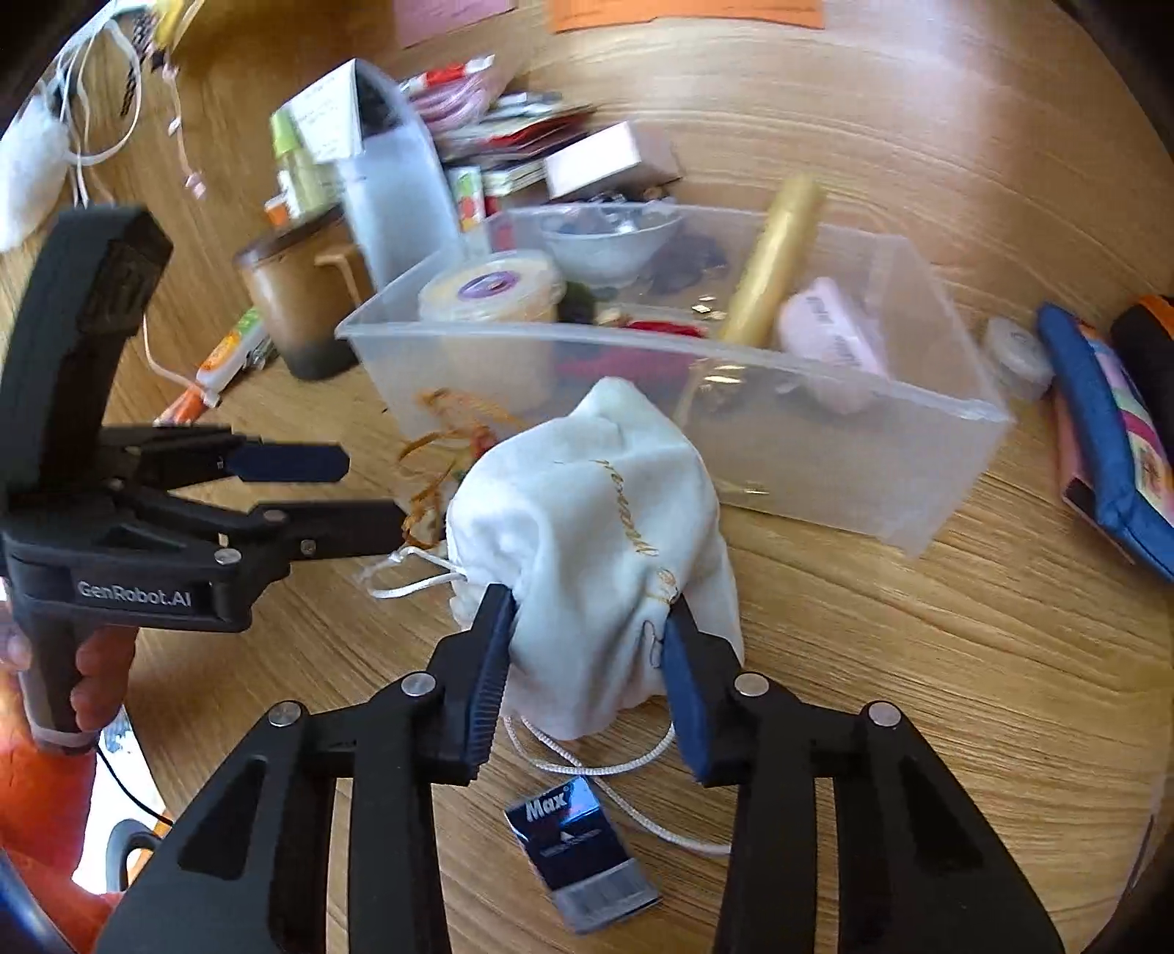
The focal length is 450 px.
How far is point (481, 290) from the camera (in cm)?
19.0
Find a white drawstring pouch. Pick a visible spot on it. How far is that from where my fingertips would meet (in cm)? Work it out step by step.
Where the fingertips would meet: pixel (583, 613), depth ≈ 12.9 cm
White drawstring pouch: pixel (595, 543), depth ≈ 9.6 cm
Forward = object depth - fingertip depth = 9.6 - 12.9 = -3.3 cm
Right of the fingertips ≈ 0.2 cm
Down from the fingertips ≈ -2.5 cm
Distance = sqrt(forward^2 + right^2 + down^2) = sqrt((-3.3)^2 + 0.2^2 + (-2.5)^2) = 4.1 cm
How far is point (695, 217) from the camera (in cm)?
22.1
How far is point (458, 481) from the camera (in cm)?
19.6
